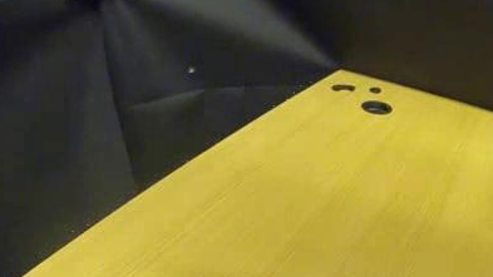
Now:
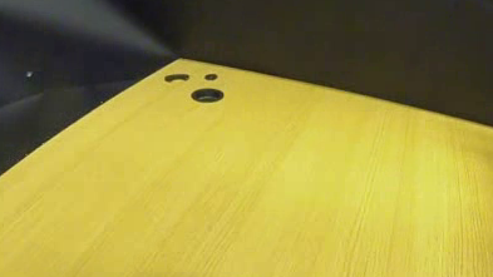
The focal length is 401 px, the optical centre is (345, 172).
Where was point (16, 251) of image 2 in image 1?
[204, 239]
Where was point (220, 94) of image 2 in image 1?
[387, 107]
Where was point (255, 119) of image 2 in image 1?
[419, 134]
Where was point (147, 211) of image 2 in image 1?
[340, 212]
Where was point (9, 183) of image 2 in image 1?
[186, 173]
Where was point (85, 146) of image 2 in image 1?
[265, 145]
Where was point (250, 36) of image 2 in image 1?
[420, 55]
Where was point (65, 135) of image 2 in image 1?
[241, 133]
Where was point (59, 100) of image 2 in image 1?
[218, 98]
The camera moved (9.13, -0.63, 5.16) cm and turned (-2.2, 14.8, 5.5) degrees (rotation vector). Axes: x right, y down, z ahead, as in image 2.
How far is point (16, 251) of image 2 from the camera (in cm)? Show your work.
Match in image 1: (204, 239)
Lens distortion: too large to triangulate
Estimated depth ≈ 28.8 cm
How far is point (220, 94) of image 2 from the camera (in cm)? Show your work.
Match in image 1: (387, 107)
Lens distortion: too large to triangulate
Estimated depth ≈ 63.6 cm
